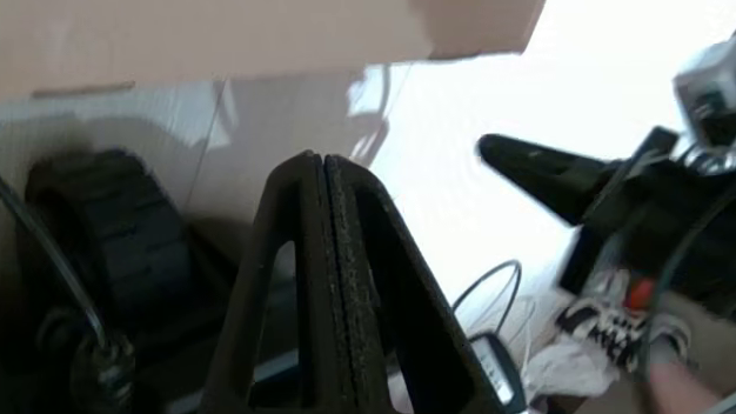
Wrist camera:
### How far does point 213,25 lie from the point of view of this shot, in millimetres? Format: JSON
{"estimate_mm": 275}

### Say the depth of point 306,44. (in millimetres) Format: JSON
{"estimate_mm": 311}

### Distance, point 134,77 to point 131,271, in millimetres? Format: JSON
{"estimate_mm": 206}

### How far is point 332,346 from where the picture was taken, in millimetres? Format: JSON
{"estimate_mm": 89}

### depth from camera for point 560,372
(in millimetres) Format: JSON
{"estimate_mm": 1450}

